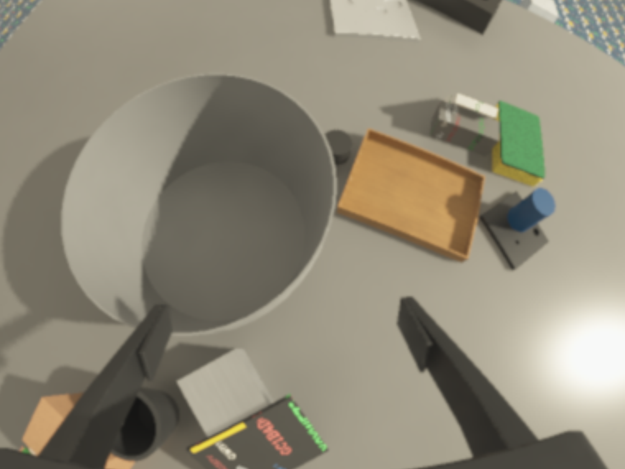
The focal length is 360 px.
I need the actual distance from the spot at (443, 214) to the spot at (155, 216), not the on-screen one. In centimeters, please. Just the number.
34.2

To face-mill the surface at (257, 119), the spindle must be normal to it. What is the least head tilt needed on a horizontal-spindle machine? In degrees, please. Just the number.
9

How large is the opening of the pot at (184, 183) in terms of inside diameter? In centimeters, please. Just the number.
23.4

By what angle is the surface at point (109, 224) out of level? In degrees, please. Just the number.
80

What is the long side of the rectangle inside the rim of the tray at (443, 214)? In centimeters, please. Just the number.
15.4

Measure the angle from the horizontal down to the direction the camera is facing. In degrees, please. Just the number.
71

